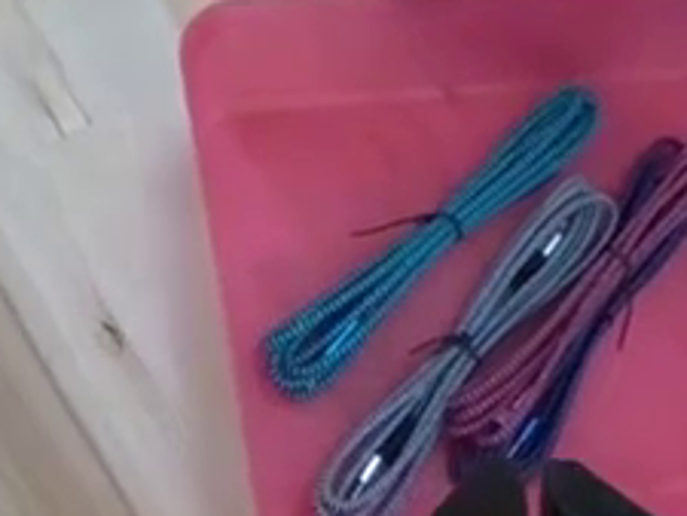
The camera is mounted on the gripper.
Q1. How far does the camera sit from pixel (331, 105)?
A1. Roughly 37.9 cm from the viewpoint.

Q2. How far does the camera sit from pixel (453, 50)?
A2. Roughly 36.1 cm from the viewpoint.

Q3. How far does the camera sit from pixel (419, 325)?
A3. Roughly 36.5 cm from the viewpoint.

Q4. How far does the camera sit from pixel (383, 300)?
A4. Roughly 35.0 cm from the viewpoint.

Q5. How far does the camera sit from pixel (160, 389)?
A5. Roughly 34.2 cm from the viewpoint.

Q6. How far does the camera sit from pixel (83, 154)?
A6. Roughly 35.9 cm from the viewpoint.

